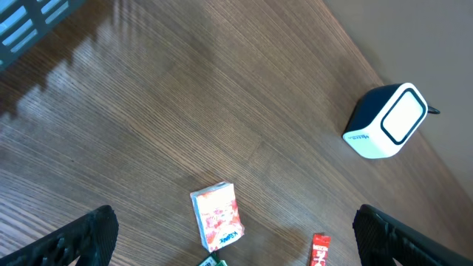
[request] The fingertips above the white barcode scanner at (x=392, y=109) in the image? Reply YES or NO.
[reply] NO
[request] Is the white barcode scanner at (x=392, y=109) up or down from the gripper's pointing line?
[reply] down
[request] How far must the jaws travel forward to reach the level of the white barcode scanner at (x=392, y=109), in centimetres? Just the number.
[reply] 29.9
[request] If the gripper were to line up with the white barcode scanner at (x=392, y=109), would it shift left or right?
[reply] right
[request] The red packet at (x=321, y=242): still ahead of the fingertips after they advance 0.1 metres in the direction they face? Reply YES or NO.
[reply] YES
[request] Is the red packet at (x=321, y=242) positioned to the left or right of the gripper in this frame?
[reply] right
